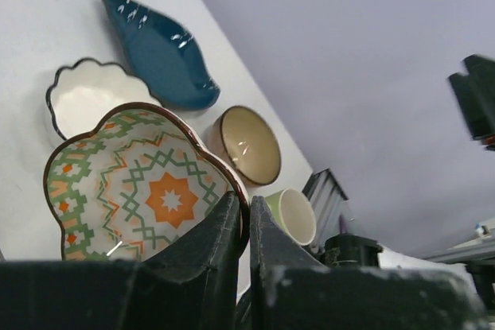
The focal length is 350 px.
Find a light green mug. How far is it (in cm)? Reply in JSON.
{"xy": [288, 203], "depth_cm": 50.1}
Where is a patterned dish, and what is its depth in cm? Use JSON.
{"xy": [136, 180], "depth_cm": 17.1}
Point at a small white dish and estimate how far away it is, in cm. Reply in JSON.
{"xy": [94, 87], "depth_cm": 40.9}
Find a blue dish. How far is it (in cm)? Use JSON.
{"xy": [161, 51], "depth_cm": 51.6}
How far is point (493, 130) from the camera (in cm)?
31.7
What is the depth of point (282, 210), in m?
0.506
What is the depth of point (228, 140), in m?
0.552
